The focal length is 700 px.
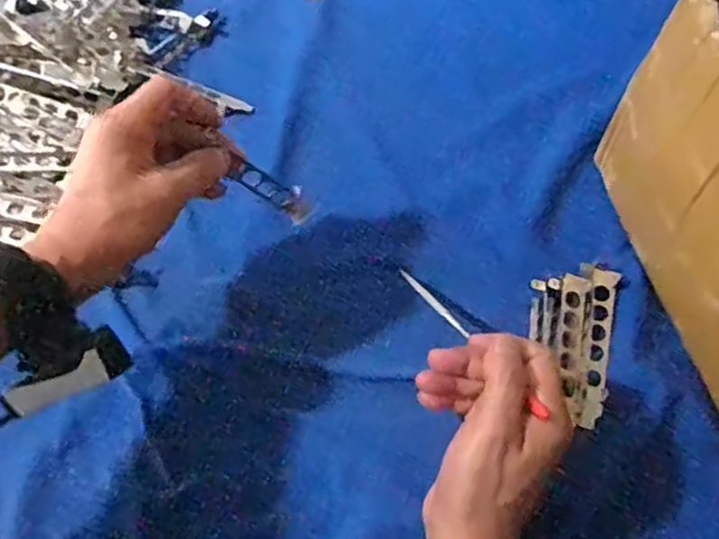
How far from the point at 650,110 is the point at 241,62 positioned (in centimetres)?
36.7

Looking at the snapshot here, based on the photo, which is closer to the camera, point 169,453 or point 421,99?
point 169,453

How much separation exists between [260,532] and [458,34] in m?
0.478

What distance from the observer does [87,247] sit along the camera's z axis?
0.392 m

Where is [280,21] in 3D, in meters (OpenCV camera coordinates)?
(-0.077, -0.242, 0.681)

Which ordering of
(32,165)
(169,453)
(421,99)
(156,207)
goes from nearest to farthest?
(156,207), (169,453), (32,165), (421,99)

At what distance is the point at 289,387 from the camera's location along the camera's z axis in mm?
494

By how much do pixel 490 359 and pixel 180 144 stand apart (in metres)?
0.231

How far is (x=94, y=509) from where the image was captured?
0.453 m

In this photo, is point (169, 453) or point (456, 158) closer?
point (169, 453)

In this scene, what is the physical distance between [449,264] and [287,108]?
0.689 ft

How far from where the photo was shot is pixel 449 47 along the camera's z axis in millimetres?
661

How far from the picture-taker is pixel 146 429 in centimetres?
47.2

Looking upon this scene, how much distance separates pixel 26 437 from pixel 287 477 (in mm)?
178

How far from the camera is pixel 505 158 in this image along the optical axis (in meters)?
0.589

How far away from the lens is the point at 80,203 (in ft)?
1.290

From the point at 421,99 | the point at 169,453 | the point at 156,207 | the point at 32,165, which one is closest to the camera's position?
the point at 156,207

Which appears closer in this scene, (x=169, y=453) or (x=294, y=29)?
(x=169, y=453)

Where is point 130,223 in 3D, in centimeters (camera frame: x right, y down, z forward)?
(-13.2, -2.6, 40.2)

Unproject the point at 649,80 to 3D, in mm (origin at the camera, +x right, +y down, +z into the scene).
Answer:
(191, -124, 458)

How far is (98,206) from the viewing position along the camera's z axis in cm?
39.4

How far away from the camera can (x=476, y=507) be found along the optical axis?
0.369 m

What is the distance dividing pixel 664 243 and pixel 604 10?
28.7 cm
